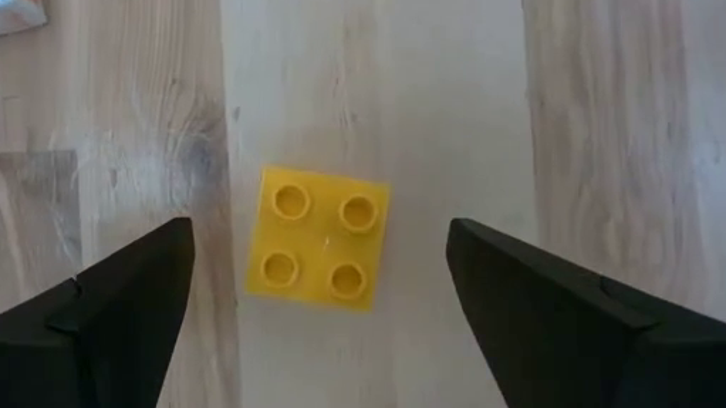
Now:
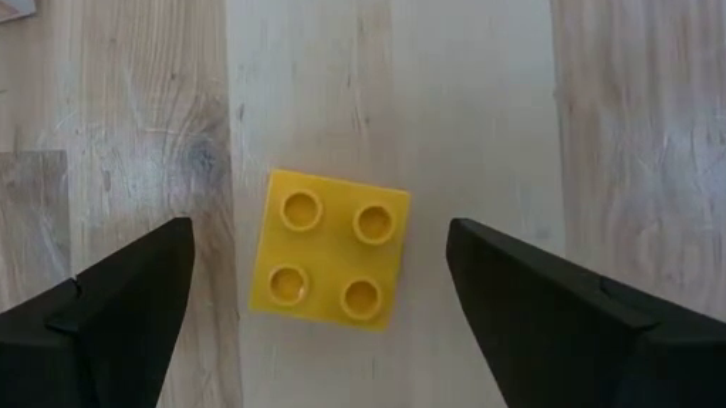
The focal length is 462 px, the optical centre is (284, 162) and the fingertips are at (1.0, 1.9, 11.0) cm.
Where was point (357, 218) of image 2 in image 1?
[342, 208]
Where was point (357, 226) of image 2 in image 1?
[342, 216]
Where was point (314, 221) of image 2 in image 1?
[303, 211]
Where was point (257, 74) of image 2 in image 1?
[251, 78]
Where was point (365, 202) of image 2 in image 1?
[350, 193]
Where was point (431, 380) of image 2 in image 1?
[412, 356]
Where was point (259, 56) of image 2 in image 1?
[253, 61]
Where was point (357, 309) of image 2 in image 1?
[343, 291]
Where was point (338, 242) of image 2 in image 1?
[325, 231]
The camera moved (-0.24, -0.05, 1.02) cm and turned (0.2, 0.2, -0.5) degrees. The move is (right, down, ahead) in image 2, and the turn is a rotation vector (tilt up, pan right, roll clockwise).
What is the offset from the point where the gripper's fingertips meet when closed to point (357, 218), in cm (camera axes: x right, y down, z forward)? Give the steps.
In image 1: (342, 208)
Lens distortion: small
With the camera's turn undone = (342, 208) rotated by (-0.2, -0.2, 0.5) degrees = (340, 210)
Disparity in x = 340 − 357 = -17 px
Pixels from centre = 340 − 284 = 56 px
Depth = (focal length × move right − pixels from centre × move ahead) ÷ disparity = (462 × (-0.24) − 56 × 1.02) ÷ (-17) = (-110.88 − 57.12) ÷ (-17) = -168 ÷ (-17) = 9.9 cm
Right of the camera = (x − centre x) × depth ÷ focal length = (357 − 284) × 9.9 ÷ 462 = 1.6 cm
Down from the camera = (y − centre y) × depth ÷ focal length = (218 − 162) × 9.9 ÷ 462 = 1.2 cm
From the fingertips = (right, down, depth) − fingertips = (1.6, 1.2, 9.9) − (1.0, 1.9, 11.0) = (0.6, -0.7, -1.1) cm
Would the fingertips close on that exact spot? maybe
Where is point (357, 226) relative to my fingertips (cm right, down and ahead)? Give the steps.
In image 1: (342, 216)
Lens distortion: small
With the camera's turn undone = (342, 216) rotated by (-0.2, -0.2, 0.5) degrees = (340, 218)
Disparity in x = 340 − 357 = -17 px
Pixels from centre = 340 − 284 = 56 px
Depth = (focal length × move right − pixels from centre × move ahead) ÷ disparity = (462 × (-0.24) − 56 × 1.02) ÷ (-17) = (-110.88 − 57.12) ÷ (-17) = -168 ÷ (-17) = 9.9 cm
Right of the camera = (x − centre x) × depth ÷ focal length = (357 − 284) × 9.9 ÷ 462 = 1.6 cm
Down from the camera = (y − centre y) × depth ÷ focal length = (226 − 162) × 9.9 ÷ 462 = 1.4 cm
From the fingertips = (right, down, depth) − fingertips = (1.6, 1.4, 9.9) − (1.0, 1.9, 11.0) = (0.6, -0.5, -1.1) cm
Would the fingertips close on that exact spot? yes
